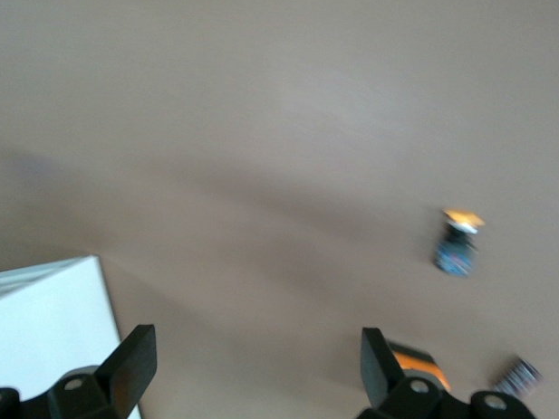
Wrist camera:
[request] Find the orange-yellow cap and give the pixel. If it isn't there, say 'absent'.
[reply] [464, 217]
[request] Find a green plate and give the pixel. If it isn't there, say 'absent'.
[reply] absent
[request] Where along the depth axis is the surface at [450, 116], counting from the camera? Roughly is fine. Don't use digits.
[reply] Forty-four centimetres
